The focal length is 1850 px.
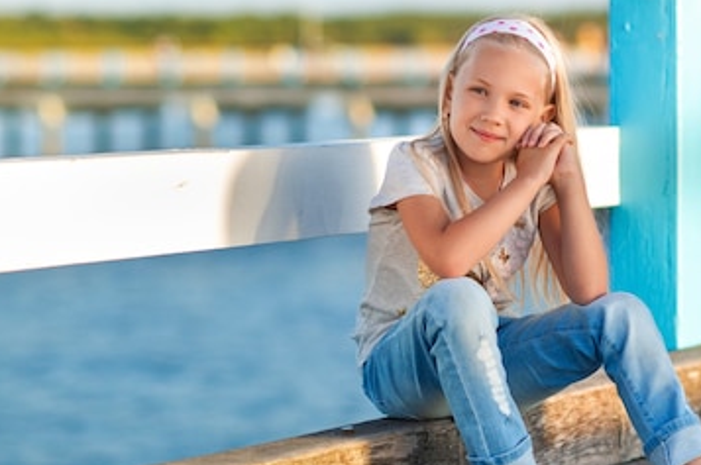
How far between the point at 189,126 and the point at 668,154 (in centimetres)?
6394

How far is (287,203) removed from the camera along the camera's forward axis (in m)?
2.82

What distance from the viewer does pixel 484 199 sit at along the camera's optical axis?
2877mm

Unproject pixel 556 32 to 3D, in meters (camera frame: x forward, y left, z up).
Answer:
(3.12, -0.35, 0.34)

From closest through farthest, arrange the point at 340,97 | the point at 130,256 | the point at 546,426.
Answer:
the point at 130,256 < the point at 546,426 < the point at 340,97

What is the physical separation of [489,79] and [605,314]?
0.41 meters

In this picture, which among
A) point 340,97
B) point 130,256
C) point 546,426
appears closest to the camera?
point 130,256

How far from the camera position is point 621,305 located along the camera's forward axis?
2714 mm

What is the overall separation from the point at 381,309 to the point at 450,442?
9.0 inches

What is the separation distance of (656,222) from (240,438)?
1401 cm

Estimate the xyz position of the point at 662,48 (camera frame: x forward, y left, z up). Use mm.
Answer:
(3462, -588, 348)

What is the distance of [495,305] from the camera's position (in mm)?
2939

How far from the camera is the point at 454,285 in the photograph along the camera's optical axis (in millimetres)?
2595

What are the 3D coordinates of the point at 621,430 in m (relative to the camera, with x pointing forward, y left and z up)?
(3.22, -0.47, -0.35)

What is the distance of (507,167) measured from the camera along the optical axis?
9.63 feet

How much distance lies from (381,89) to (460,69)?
53518mm

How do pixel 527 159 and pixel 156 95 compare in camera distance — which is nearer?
pixel 527 159

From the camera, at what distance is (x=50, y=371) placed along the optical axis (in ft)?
77.7

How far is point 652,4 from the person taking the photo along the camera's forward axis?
346 centimetres

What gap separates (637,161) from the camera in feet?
11.5

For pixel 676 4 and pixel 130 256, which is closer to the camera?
pixel 130 256

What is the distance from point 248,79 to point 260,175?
61.8m

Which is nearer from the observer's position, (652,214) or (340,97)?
(652,214)
